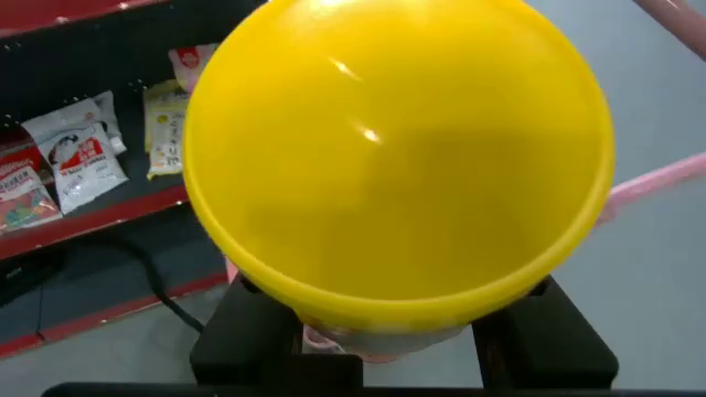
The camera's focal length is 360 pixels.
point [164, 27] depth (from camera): 29.9 in
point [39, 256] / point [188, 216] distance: 17.5 in
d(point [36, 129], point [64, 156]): 3.5 in
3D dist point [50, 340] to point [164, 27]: 38.4 in
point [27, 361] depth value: 41.8 in
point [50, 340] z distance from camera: 42.1 in
